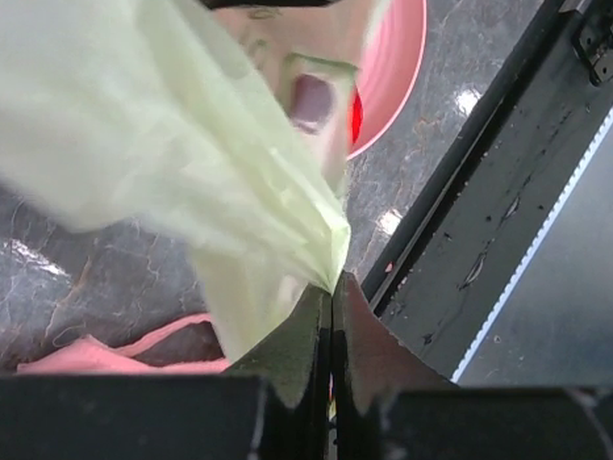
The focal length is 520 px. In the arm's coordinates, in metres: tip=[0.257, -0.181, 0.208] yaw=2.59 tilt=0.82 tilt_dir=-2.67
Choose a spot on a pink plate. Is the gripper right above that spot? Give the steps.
Pink plate: pixel (391, 59)
Going straight down, the gripper lands at: (178, 192)
Gap right in the image: about 0.150 m
Gap up in the image: about 0.084 m
Image right, in the arm's axes = (cos(yaw), sin(yaw)) = (cos(2.59), sin(2.59)) = (-0.852, 0.524)
Image up, in the arm's axes = (-sin(yaw), cos(yaw)) = (-0.524, -0.852)
Move = gap right * image right + gap up * image up = 0.150 * (-0.852, 0.524) + 0.084 * (-0.524, -0.852) = (-0.172, 0.007) m
Target = tip + move = (0.257, -0.181) + (-0.172, 0.007) = (0.085, -0.174) m
Length of the move = sqrt((-0.172)^2 + 0.007^2) = 0.172 m
Lined up (within 0.02 m)? 0.172 >= 0.02, so no
